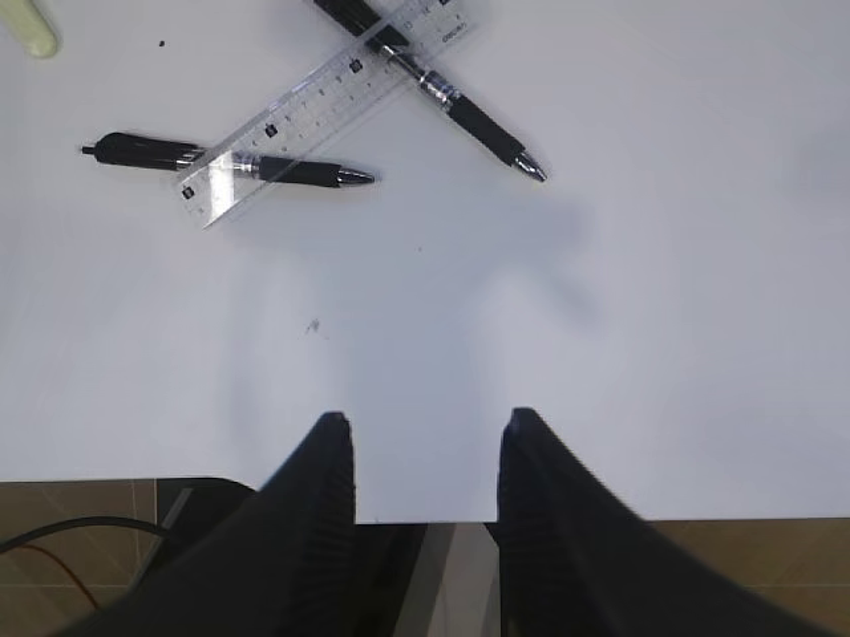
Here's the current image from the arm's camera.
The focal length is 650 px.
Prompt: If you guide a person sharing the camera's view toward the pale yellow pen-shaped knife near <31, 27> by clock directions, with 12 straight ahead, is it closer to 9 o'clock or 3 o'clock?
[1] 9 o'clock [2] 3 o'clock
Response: [1] 9 o'clock

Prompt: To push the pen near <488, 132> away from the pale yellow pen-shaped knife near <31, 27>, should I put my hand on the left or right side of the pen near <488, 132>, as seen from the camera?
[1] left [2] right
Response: [1] left

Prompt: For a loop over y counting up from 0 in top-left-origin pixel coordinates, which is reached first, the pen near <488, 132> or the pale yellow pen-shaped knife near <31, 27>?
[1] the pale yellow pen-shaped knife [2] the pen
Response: [1] the pale yellow pen-shaped knife

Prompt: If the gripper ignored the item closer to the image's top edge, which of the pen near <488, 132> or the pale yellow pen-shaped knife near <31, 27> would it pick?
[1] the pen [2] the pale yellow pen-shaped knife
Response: [1] the pen

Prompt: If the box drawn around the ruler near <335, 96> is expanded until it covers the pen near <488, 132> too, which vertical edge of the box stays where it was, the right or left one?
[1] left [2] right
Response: [1] left

